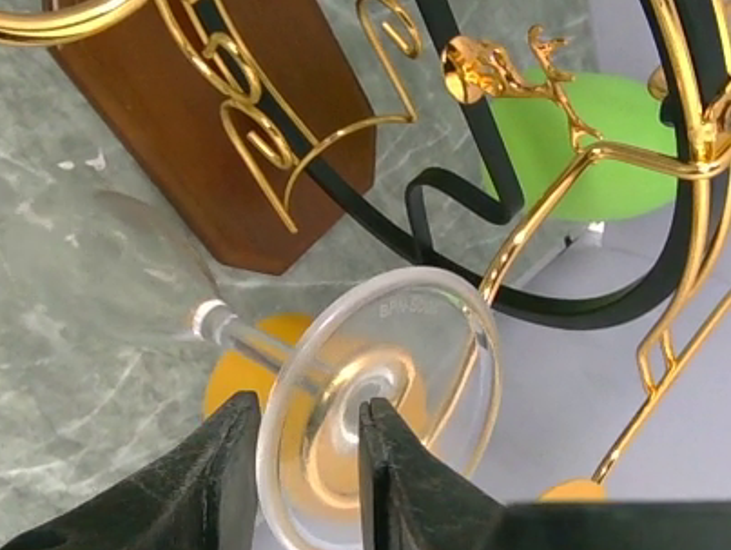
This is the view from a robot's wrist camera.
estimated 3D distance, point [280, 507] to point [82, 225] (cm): 27.4
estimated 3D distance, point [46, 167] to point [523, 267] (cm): 40.4
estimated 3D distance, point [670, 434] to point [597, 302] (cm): 27.9
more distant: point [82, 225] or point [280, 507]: point [82, 225]
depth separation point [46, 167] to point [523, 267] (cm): 26.8
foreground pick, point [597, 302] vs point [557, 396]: point [597, 302]
